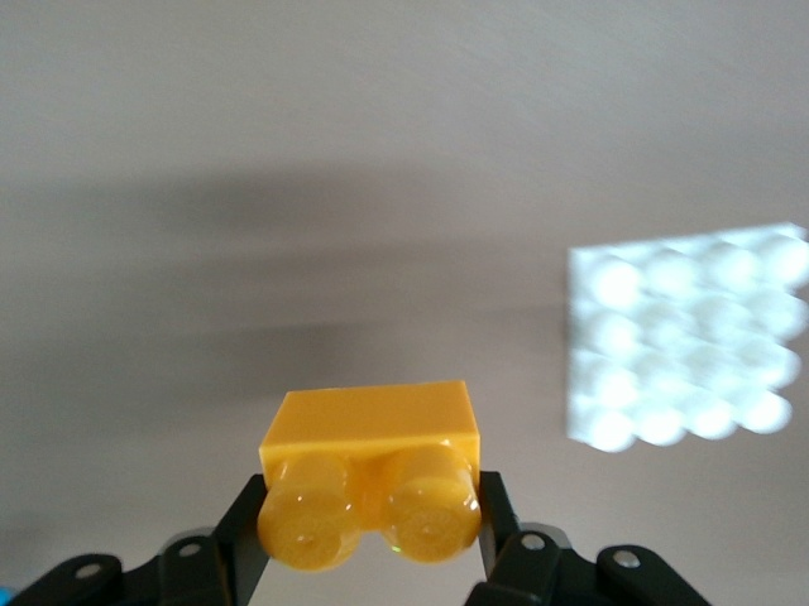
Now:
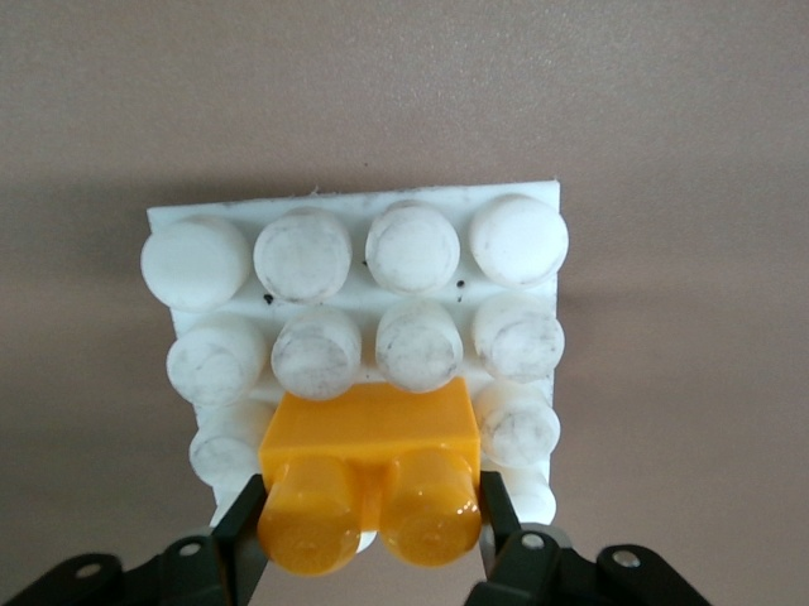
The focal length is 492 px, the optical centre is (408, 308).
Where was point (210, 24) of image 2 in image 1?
[624, 151]
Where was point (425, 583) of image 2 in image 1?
[675, 467]
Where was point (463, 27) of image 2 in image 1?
[755, 145]
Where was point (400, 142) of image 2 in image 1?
[710, 206]
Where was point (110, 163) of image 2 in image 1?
[554, 224]
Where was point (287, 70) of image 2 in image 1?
[658, 172]
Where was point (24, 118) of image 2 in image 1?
[516, 203]
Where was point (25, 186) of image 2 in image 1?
[506, 238]
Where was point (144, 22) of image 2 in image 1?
[591, 152]
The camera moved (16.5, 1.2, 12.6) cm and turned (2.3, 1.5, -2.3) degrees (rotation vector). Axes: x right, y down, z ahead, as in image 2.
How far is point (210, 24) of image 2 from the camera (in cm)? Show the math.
Match in image 1: (624, 151)
Lens distortion: small
Corrected for the turn = (624, 151) rotated by (-2.3, -1.5, 2.3) degrees = (612, 182)
Disparity in x = 612 - 210 = 402 px
Pixels from centre = 612 - 408 = 204 px
Depth = (focal length × move right - pixels from centre × move ahead) / disparity = (492 × 16.5 - 204 × 12.6) / 402 = (8118 - 2570.4) / 402 = 5547.6 / 402 = 13.8 cm
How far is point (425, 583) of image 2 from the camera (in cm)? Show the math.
Match in image 1: (675, 467)
Lens distortion: small
Corrected for the turn = (675, 467) rotated by (-2.3, -1.5, 2.3) degrees = (655, 497)
Disparity in x = 655 - 425 = 230 px
Pixels from centre = 655 - 408 = 247 px
Depth = (focal length × move right - pixels from centre × move ahead) / disparity = (492 × 16.5 - 247 × 12.6) / 230 = (8118 - 3112.2) / 230 = 5005.8 / 230 = 21.8 cm
